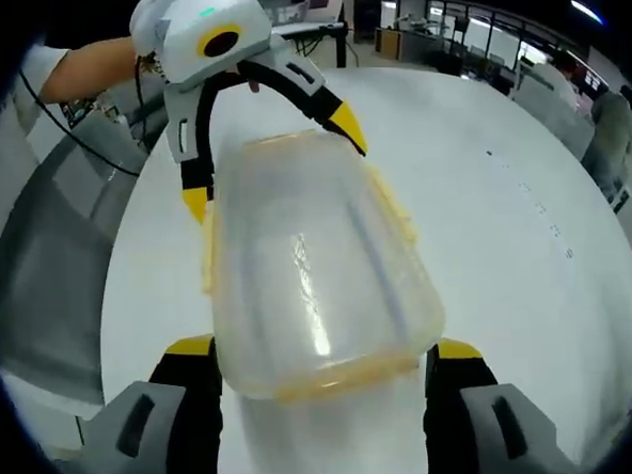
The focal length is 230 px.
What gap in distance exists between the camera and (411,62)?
11.370 feet

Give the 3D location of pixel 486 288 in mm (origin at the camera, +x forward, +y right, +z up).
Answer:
(162, 157, -47)

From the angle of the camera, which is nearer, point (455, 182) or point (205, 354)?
point (205, 354)

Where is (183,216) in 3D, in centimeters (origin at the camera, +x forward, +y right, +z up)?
(23.4, -15.7, 2.5)

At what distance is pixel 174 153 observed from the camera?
14.1 centimetres

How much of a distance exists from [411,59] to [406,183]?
5265 millimetres

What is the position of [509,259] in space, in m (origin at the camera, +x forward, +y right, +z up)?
(0.174, 0.206, -0.023)

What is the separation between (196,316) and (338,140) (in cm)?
19.1

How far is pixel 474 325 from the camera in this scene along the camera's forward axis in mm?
146

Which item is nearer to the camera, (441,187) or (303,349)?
(303,349)

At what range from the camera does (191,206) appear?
156mm

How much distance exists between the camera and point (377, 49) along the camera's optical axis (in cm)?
381.6

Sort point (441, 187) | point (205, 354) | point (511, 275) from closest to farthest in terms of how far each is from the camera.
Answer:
point (205, 354), point (511, 275), point (441, 187)

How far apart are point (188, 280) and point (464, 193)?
1.043ft

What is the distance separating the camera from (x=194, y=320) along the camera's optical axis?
0.17m

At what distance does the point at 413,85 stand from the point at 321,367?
0.64 meters

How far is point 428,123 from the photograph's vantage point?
0.33 metres

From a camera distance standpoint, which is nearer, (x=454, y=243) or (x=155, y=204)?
(x=454, y=243)

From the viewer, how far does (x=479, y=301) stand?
15.7 centimetres

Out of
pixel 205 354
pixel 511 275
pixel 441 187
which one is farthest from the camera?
pixel 441 187

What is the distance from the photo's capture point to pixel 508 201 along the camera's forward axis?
220 mm

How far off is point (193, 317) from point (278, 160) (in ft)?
0.49

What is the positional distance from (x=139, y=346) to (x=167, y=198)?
19.4 cm
